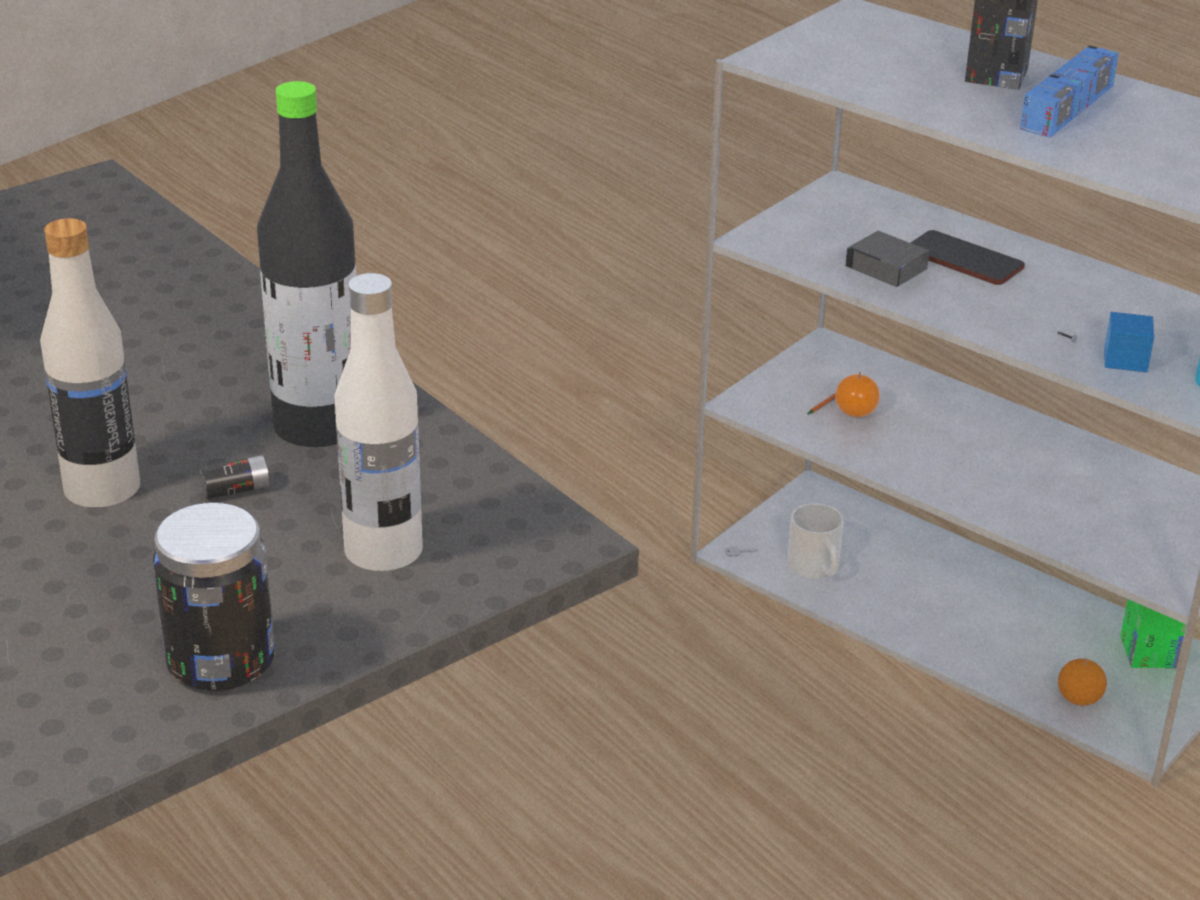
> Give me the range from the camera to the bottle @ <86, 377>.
~1.5 m
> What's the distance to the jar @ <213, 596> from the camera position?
~1.4 m
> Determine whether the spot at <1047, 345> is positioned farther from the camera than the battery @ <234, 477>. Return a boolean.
True
